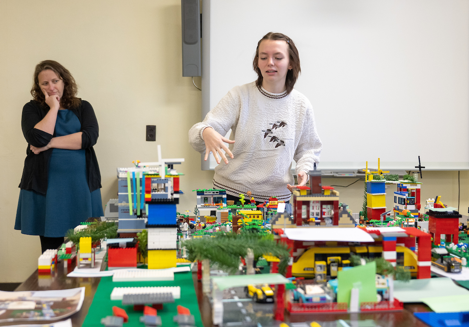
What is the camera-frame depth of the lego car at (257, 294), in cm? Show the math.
Edges: (245, 293), (273, 293)
Physical span across the view: about 6.7 cm
Span in pixels = 273 - 245 = 28 px
Focal length: about 360 px
Distance = focal length * physical span / span in pixels = 360 * 6.7 / 28 = 86.1 cm
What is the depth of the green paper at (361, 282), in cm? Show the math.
Edges: (359, 265), (359, 303)
Physical span across the view: about 9.0 cm
Span in pixels = 303 - 265 = 38 px
Distance = focal length * physical span / span in pixels = 360 * 9.0 / 38 = 85.3 cm
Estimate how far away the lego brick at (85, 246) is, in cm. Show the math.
Edges: (85, 236), (85, 253)
Physical span across the view: about 5.1 cm
Span in pixels = 253 - 236 = 17 px
Distance = focal length * physical span / span in pixels = 360 * 5.1 / 17 = 108.0 cm
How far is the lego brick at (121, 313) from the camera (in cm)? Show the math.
Edges: (112, 307), (128, 319)
Physical span across the view: about 4.4 cm
Span in pixels = sqrt((128 - 112)^2 + (319 - 307)^2) = 20 px
Distance = focal length * physical span / span in pixels = 360 * 4.4 / 20 = 79.2 cm
